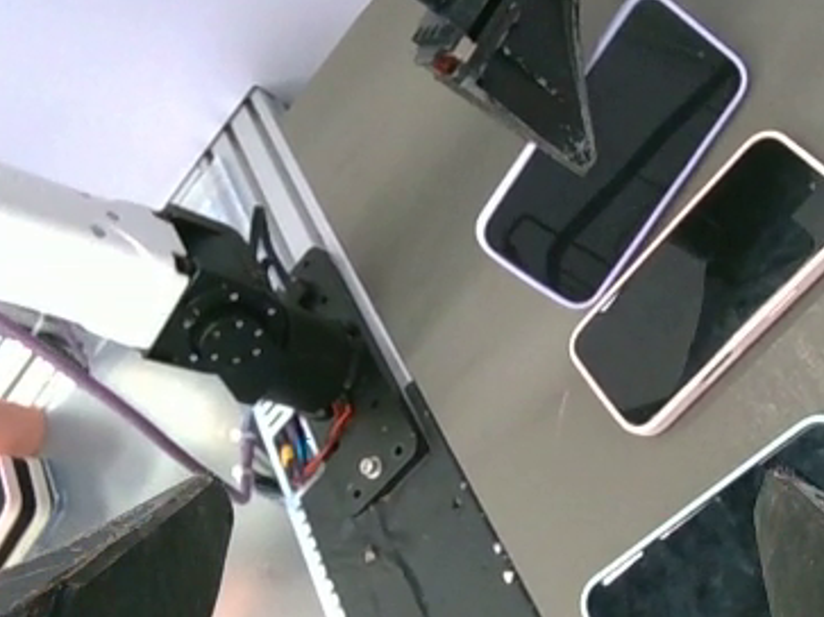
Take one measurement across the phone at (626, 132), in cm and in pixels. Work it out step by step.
True span ~ 16.1 cm
Opposite edges: (525, 279), (701, 26)
Span in the image = sqrt((701 - 525)**2 + (279 - 26)**2) = 308 px
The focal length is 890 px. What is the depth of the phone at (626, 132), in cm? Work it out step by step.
Distance from the camera = focal length * true span / span in the image = 890 * 16.1 / 308 = 46.5 cm
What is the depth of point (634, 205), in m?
0.46
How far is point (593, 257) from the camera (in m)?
0.47
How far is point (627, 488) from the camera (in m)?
0.44
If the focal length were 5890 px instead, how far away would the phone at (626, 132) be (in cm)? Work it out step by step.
Distance from the camera = focal length * true span / span in the image = 5890 * 16.1 / 308 = 307.9 cm
